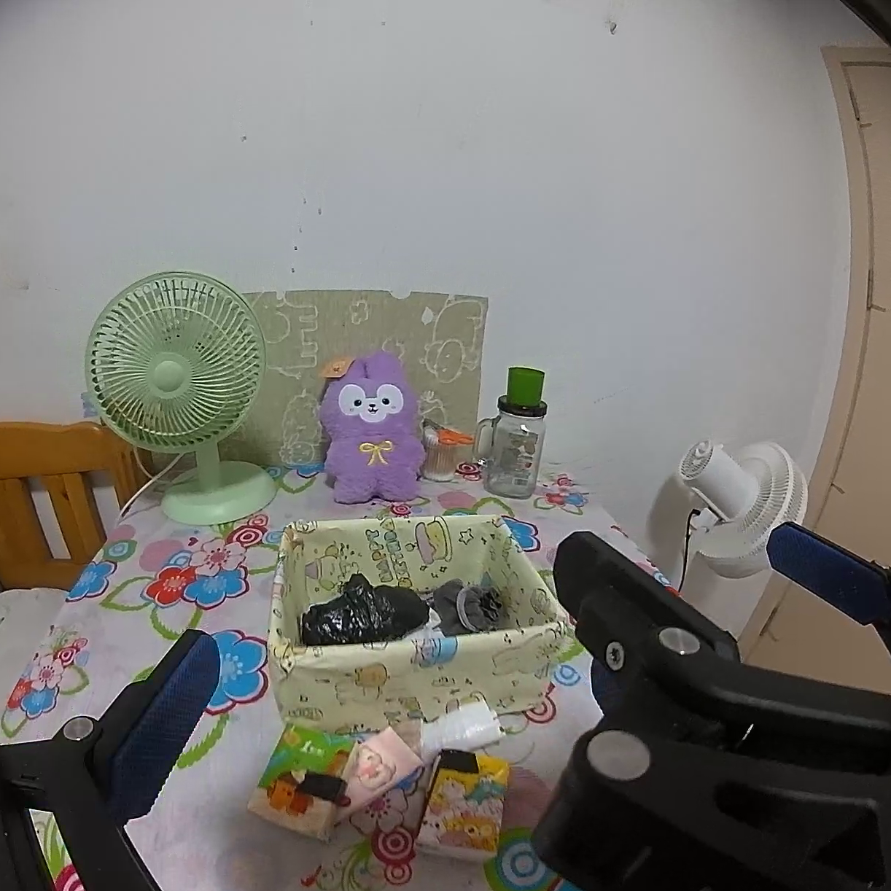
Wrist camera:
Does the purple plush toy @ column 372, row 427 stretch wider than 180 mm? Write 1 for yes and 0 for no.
0
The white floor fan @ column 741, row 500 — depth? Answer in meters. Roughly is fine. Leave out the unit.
0.67
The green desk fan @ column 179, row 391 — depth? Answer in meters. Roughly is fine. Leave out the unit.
0.43
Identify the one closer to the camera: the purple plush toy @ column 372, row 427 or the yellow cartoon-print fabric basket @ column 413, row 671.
yellow cartoon-print fabric basket
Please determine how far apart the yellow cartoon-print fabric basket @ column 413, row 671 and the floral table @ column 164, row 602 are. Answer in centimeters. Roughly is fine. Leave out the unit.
29
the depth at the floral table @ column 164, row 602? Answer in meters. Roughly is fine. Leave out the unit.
0.41
